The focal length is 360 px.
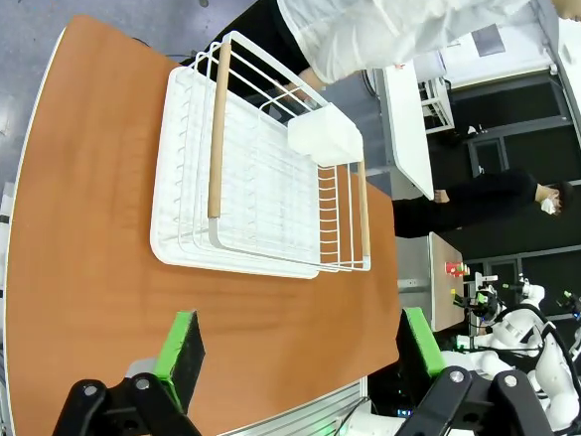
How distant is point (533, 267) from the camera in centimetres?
288.7

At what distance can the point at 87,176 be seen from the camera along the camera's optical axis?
39.4 centimetres

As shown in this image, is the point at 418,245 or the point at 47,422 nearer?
the point at 47,422

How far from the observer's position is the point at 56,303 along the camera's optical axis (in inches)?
13.27

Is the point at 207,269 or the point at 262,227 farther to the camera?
the point at 262,227

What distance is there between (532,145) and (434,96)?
121.4 cm

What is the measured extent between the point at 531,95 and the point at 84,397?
431.2 cm

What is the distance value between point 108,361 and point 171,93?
39.1cm

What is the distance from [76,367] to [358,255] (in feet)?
2.597

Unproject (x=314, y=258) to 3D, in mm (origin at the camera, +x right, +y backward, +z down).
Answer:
(52, -787, 89)

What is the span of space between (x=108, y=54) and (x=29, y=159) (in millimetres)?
195

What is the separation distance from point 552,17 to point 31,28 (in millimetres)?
4310

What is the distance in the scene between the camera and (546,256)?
282.4 cm

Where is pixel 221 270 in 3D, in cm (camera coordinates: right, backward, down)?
(-10.9, -56.3, 8.4)

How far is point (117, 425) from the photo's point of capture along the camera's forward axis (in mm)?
89

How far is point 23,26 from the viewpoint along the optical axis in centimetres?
95.6

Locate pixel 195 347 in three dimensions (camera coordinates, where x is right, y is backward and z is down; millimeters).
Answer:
(-38, -133, 51)

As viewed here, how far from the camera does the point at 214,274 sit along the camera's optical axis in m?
0.549

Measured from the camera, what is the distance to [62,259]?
352 millimetres

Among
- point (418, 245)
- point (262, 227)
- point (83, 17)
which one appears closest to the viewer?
point (83, 17)

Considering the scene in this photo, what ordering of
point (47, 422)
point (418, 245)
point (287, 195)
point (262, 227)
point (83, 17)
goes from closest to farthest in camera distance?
point (47, 422) < point (83, 17) < point (262, 227) < point (287, 195) < point (418, 245)

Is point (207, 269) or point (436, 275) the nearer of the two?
point (207, 269)

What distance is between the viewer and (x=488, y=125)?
11.247 feet
